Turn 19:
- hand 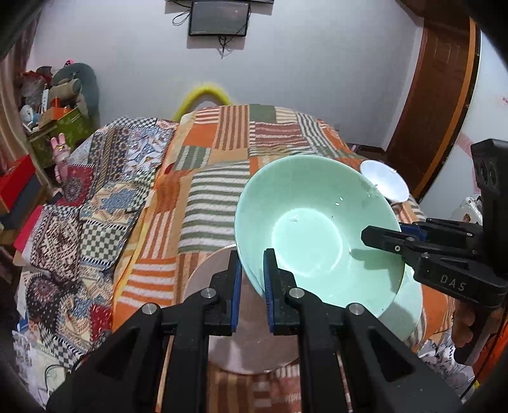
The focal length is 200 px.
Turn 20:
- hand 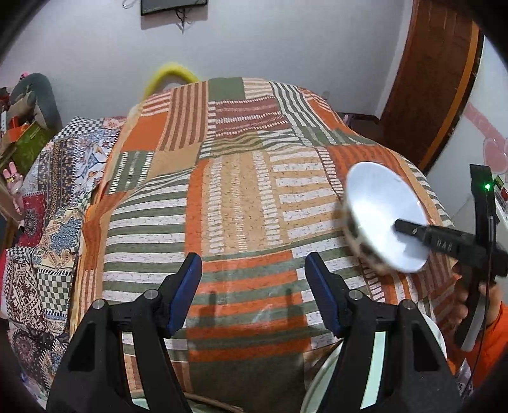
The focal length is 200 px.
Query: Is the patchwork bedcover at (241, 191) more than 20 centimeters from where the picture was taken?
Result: Yes.
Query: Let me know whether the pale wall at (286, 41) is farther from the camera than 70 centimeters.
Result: Yes.
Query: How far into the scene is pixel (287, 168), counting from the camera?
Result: 27.0 centimeters.
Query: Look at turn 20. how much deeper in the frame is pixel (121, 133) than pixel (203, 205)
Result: 21.7 centimeters.
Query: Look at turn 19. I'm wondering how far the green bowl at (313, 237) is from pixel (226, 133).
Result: 60.6 centimeters.
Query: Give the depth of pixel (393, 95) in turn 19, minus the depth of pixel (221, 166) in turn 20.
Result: 124.7 centimeters.
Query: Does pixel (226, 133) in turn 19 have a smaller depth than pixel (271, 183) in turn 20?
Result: No.
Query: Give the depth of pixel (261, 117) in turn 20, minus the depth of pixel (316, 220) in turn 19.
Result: 28.9 centimeters.
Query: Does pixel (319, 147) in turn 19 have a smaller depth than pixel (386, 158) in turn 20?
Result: No.
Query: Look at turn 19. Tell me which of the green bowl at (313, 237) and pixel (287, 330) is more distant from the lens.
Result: The green bowl at (313, 237).
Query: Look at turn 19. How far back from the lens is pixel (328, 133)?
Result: 72.1 centimeters.
